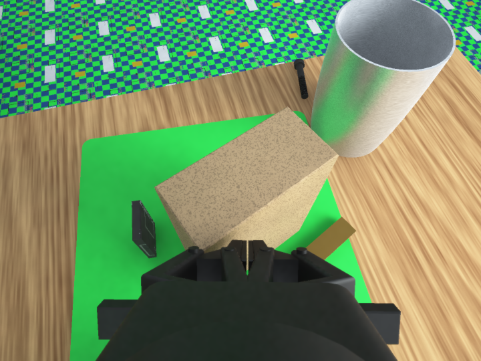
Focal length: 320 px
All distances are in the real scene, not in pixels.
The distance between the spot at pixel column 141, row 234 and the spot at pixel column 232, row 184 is 10.1 cm.
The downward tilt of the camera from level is 62 degrees.
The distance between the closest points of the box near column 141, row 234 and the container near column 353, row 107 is 17.7 cm.
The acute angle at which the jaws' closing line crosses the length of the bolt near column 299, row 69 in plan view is 87 degrees.
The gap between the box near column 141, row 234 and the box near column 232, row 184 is 2.5 cm.
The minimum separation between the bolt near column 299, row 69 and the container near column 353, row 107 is 1.6 cm.
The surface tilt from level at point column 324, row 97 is 88 degrees.
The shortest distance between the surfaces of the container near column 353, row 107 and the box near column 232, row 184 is 7.5 cm.
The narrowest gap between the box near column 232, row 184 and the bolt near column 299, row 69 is 12.8 cm.
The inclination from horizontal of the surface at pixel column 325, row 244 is 0 degrees.
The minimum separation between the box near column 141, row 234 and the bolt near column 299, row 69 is 20.9 cm.
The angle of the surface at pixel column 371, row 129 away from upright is 3 degrees.
